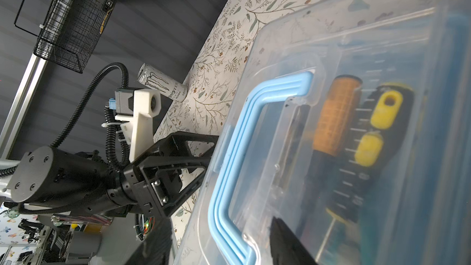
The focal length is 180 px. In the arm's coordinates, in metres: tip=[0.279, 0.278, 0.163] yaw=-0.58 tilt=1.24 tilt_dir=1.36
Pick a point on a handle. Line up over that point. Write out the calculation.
Handle: at (282, 87)
Going straight down, the gripper lands at: (331, 243)
Offset right in the picture ≈ 0.042 m, after correcting for the viewing angle (in raw pixels, the point is left of the landing spot)
Offset up in the picture ≈ 0.082 m
Picture right, in the arm's axes = (cos(yaw), sin(yaw)) = (cos(-0.58), sin(-0.58)) = (0.836, -0.548)
Picture up, in the arm's axes = (-sin(yaw), cos(yaw)) = (0.548, 0.836)
Move = offset right * picture right + offset up * picture up = 0.042 * (0.836, -0.548) + 0.082 * (0.548, 0.836) = (0.080, 0.046) m
Target = tip + move = (0.279, 0.278) + (0.080, 0.046) = (0.359, 0.324) m
Distance to move = sqrt(0.080^2 + 0.046^2) = 0.092 m
Already lined up (within 0.02 m)? 0.092 >= 0.02, so no
